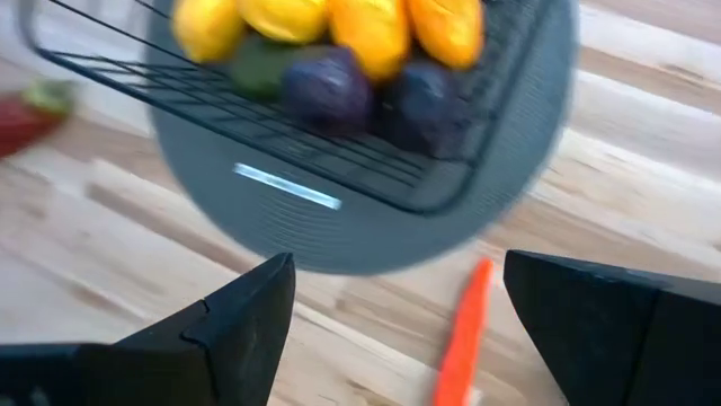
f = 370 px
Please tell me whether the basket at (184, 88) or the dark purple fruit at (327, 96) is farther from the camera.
The basket, I'd say.
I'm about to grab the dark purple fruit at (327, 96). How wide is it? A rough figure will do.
I'd estimate 6 cm.
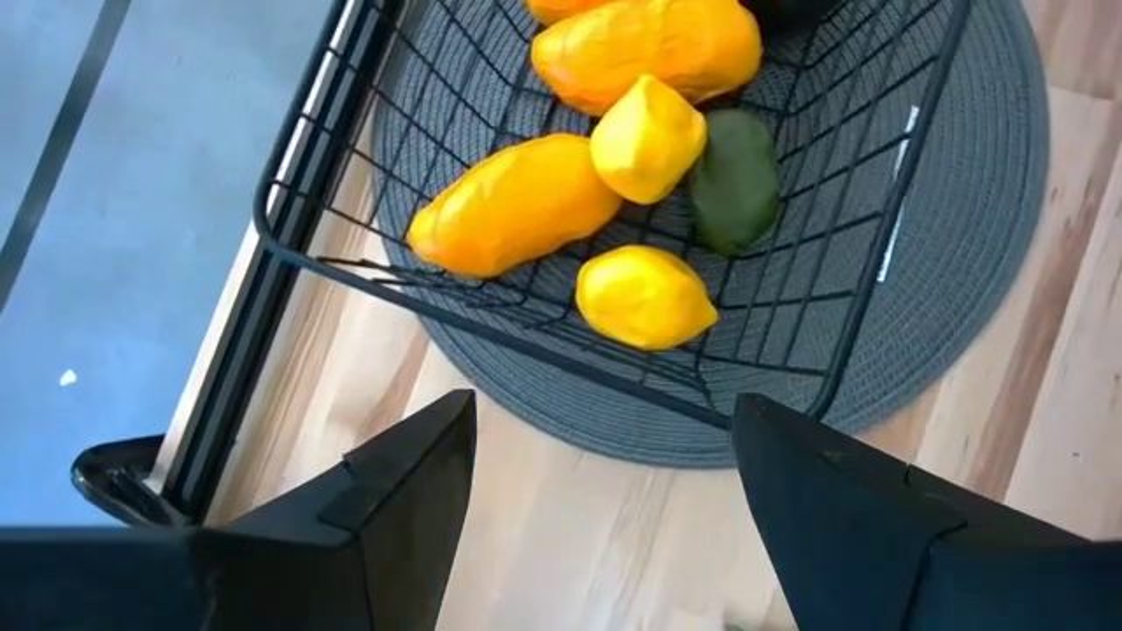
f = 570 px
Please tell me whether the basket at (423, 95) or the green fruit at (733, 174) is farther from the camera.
The basket, I'd say.
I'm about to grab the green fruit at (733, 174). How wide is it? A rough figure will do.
I'd estimate 4 cm.
